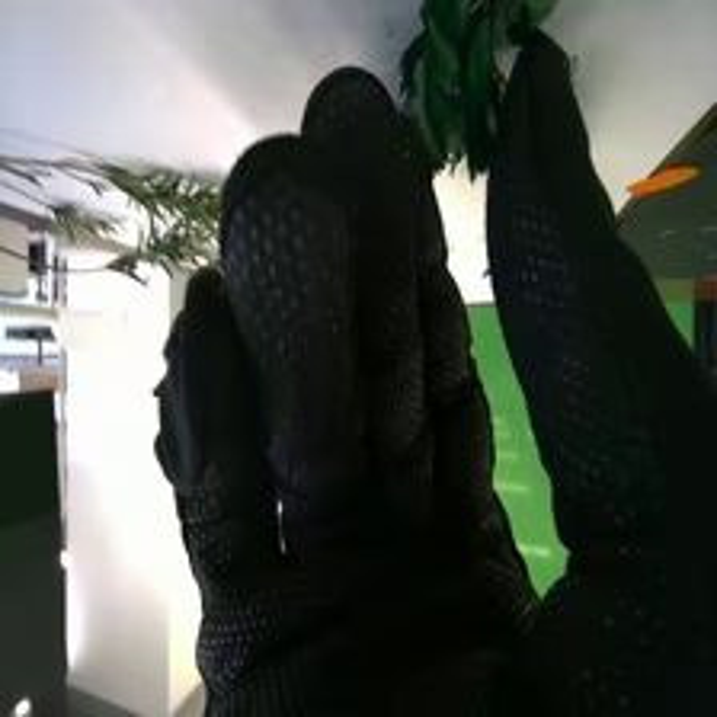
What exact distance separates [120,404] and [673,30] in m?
3.51

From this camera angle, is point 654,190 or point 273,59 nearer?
point 273,59

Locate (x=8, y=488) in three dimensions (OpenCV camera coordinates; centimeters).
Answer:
(-69.5, 14.6, 70.6)

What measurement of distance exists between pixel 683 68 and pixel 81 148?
198 mm

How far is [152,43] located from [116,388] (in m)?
3.45

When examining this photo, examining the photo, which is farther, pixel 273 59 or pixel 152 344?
pixel 152 344

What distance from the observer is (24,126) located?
0.404 feet

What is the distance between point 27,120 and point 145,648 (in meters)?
3.48

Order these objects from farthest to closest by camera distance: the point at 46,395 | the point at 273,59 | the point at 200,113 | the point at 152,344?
1. the point at 152,344
2. the point at 46,395
3. the point at 200,113
4. the point at 273,59

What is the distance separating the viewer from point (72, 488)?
307.0 cm

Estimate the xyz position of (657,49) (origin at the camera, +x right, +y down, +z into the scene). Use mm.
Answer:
(75, -44, 91)

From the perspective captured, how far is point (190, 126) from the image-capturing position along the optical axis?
12.3 centimetres

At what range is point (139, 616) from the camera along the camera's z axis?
9.479 feet

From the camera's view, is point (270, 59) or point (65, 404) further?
point (65, 404)

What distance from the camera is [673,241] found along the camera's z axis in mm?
228

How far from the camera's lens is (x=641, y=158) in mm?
139

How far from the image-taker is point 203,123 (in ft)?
0.40

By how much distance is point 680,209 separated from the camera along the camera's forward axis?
180 millimetres

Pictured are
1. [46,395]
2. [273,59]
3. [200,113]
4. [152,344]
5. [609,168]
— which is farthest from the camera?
[152,344]

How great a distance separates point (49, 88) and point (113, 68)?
0.084 ft

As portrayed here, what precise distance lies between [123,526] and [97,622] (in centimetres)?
54.4

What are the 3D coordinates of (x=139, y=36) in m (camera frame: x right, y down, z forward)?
(-0.056, -0.045, 0.090)

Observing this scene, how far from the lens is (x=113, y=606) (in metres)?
2.95
